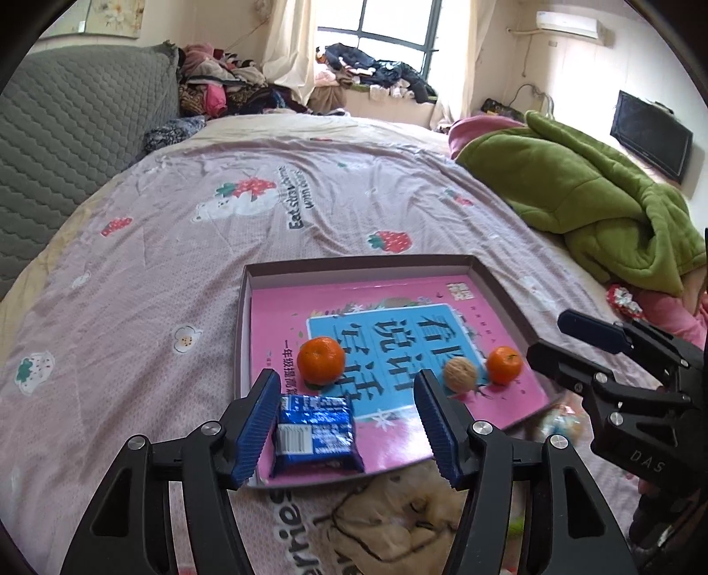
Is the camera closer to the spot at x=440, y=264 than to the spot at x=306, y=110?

Yep

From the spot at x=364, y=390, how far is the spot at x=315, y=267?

Around 15 cm.

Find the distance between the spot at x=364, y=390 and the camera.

Close to 23 cm.

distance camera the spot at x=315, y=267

Somewhere near 31 cm.

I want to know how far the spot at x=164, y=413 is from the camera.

About 18 cm from the camera.

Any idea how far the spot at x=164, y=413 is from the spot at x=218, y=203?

I'd say 36 cm.

